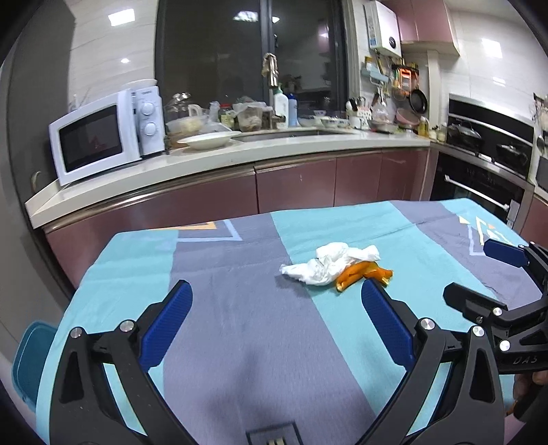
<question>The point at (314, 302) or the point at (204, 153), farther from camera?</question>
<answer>point at (204, 153)</answer>
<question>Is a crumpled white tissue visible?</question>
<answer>yep</answer>
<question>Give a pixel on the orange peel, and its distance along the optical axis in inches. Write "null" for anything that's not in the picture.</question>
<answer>(360, 272), 9.4 inches</answer>
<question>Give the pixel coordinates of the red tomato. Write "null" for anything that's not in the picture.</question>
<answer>null</answer>
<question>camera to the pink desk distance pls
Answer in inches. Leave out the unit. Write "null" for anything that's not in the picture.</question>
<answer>null</answer>
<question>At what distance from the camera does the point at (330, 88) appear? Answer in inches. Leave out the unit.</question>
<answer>56.6</answer>
